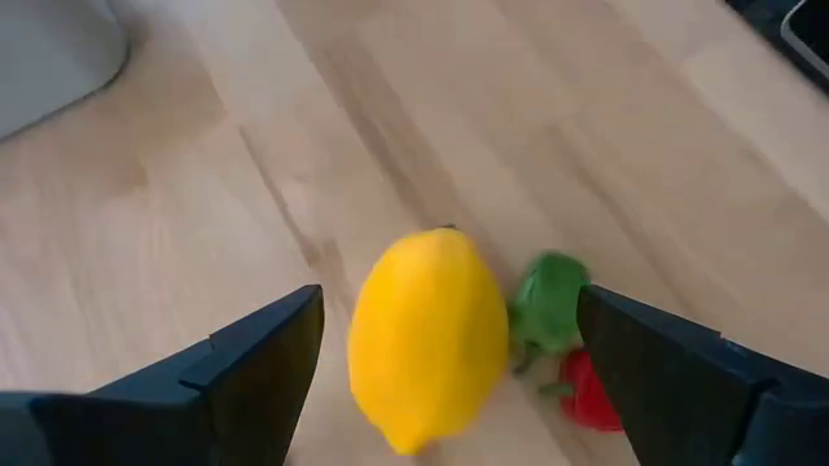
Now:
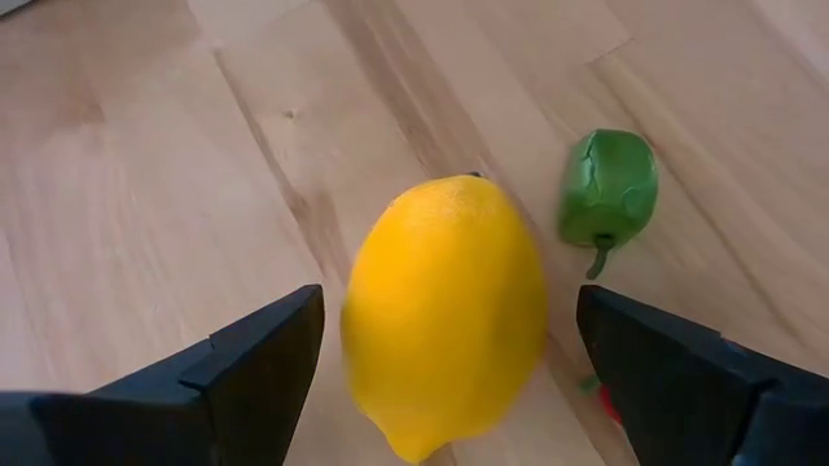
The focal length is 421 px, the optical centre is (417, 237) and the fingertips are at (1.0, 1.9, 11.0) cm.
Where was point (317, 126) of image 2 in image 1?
[326, 189]
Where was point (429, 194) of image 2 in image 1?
[414, 244]
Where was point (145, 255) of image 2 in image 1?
[186, 297]
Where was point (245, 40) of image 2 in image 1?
[265, 118]
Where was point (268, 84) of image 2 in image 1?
[284, 154]
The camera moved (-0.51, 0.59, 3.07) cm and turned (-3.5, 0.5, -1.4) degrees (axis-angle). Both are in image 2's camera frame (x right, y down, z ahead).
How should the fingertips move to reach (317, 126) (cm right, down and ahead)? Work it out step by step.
Match in image 1: (326, 189)
Lens distortion: small
Without the rotation = (326, 189) rotated by (3.5, -0.5, 1.4) degrees = (323, 160)
Shift in y = 160 - 126 = 34 px
Pixels from centre = 160 - 237 = -77 px
Depth = (focal length * move down - pixels from centre * move ahead) / shift = (421 * 0.59 - (-77) * 3.07) / 34 = (248.39 - (-236.39)) / 34 = 484.78 / 34 = 14.3 cm
Right of the camera = (x - centre x) * depth / focal length = (317 - 417) * 14.3 / 421 = -3.4 cm
Down from the camera = (y - centre y) * depth / focal length = (126 - 237) * 14.3 / 421 = -3.8 cm
Offset = (right, down, depth) - fingertips = (-3.4, -3.8, 14.3) - (1.0, 1.9, 11.0) = (-4.4, -5.7, 3.3) cm
Between the fingers? no
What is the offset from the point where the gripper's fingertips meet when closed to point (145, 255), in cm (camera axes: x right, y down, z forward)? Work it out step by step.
Match in image 1: (186, 297)
Lens distortion: small
Without the rotation = (186, 297) rotated by (3.5, -0.5, 1.4) degrees = (182, 266)
Shift in x = 182 - 145 = 37 px
Pixels from centre = 182 - 417 = -235 px
Depth = (focal length * move right - pixels from centre * move ahead) / shift = (421 * (-0.51) - (-235) * 3.07) / 37 = (-214.71 - (-721.45)) / 37 = 506.74 / 37 = 13.7 cm
Right of the camera = (x - centre x) * depth / focal length = (145 - 417) * 13.7 / 421 = -8.9 cm
Down from the camera = (y - centre y) * depth / focal length = (255 - 237) * 13.7 / 421 = 0.6 cm
Offset = (right, down, depth) - fingertips = (-8.9, 0.6, 13.7) - (1.0, 1.9, 11.0) = (-9.9, -1.3, 2.7) cm
Between the fingers? no
